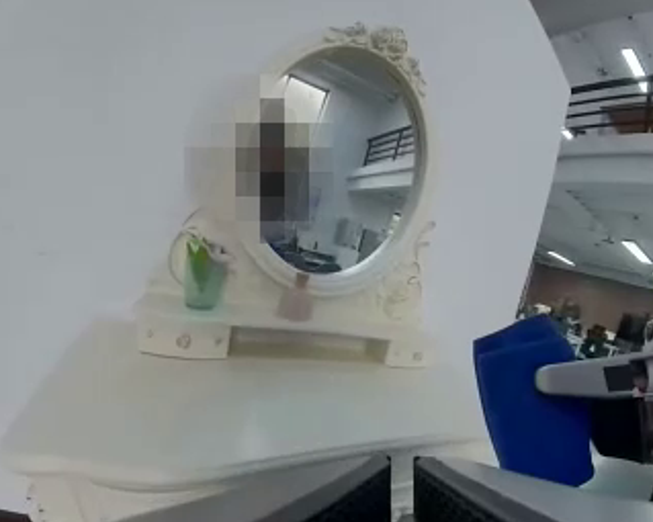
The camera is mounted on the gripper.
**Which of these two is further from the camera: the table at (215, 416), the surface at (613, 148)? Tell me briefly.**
I'd go with the surface at (613, 148).

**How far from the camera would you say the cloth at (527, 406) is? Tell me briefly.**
The depth is 7.3 inches.

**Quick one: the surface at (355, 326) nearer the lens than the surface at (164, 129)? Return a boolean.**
false

